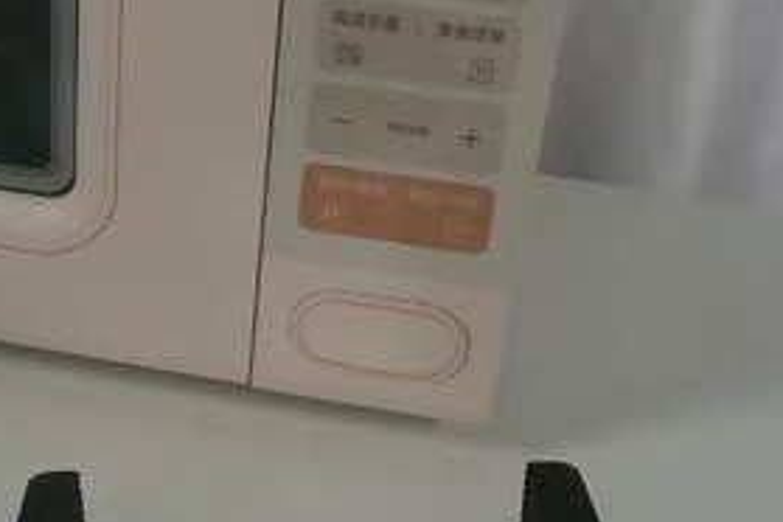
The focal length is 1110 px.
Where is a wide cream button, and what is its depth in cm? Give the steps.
Position in the image: (383, 338)
Edge pixels: (289, 322), (467, 349)
Span in pixels = sqrt((467 - 289)^2 + (349 - 322)^2) = 180 px
Actual span: about 5.8 cm
Depth = focal length * actual span / span in pixels = 1110 * 5.8 / 180 = 35.8 cm
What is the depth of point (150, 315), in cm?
37.2
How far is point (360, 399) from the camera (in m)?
0.37
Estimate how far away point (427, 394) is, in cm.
36.3
